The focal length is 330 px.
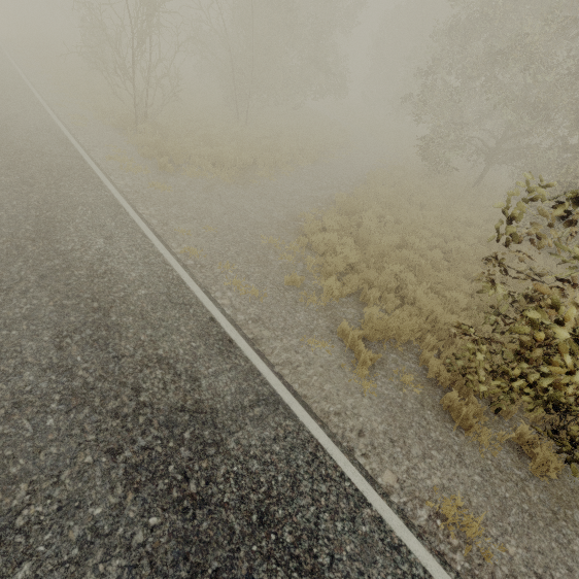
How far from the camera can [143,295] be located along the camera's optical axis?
19.0ft

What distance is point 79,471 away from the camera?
3419 mm

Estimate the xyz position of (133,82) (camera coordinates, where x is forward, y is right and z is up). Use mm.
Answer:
(13022, -6217, 8252)

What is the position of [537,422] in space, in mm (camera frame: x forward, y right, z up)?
(5781, 4316, -2316)

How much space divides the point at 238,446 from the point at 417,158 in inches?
894

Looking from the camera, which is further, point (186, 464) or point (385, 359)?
point (385, 359)

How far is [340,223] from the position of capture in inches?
420

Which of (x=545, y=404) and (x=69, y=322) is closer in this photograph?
(x=545, y=404)

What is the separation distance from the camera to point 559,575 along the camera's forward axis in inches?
153

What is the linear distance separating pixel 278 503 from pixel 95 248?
223 inches

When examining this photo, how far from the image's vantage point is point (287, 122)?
22656 mm

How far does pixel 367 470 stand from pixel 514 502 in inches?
81.6

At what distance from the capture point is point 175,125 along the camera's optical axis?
14.7 metres

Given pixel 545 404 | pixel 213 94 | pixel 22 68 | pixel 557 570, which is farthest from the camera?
pixel 213 94

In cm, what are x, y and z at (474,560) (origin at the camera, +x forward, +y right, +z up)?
(380, 211, -309)

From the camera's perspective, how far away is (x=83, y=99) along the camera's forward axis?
16.3 meters

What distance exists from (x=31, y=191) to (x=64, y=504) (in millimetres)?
7406

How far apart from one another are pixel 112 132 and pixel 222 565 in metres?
15.0

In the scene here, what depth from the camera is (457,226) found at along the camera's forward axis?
12640mm

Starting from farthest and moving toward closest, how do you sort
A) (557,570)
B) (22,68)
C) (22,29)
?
(22,29) → (22,68) → (557,570)

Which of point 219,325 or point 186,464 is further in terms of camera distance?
point 219,325

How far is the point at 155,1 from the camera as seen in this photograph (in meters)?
11.7
